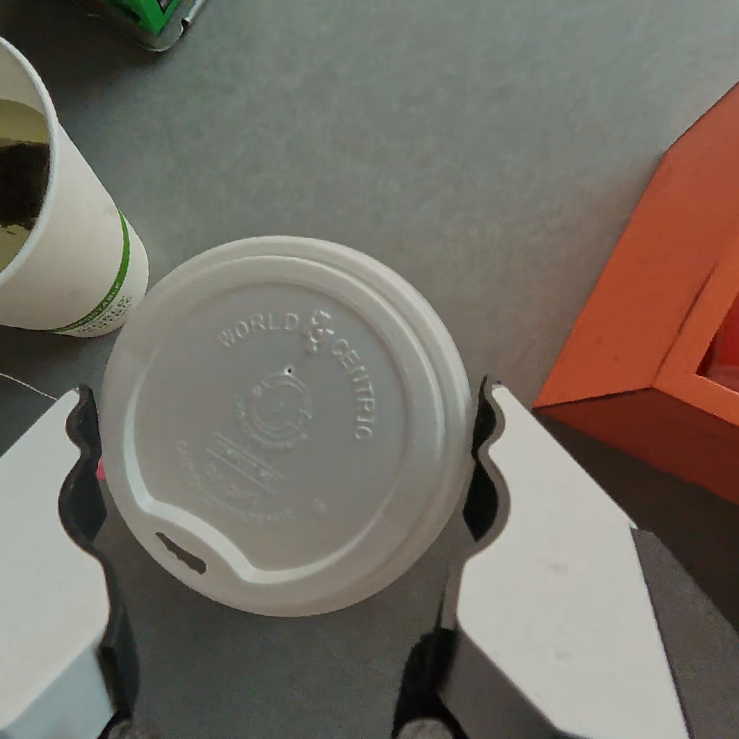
The distance between the camera and pixel (538, 621) comes out to 2.9 inches.
From where the picture was taken, pixel (469, 233) is about 10.8 inches away.
The camera sees pixel (719, 414) at a depth of 6.4 inches.
The distance between the lens and pixel (51, 737) is 2.1 inches.
The distance between the camera and pixel (299, 484) comes out to 4.8 inches.
The 3D distance between pixel (299, 484) and pixel (466, 49) comes to 9.5 inches.
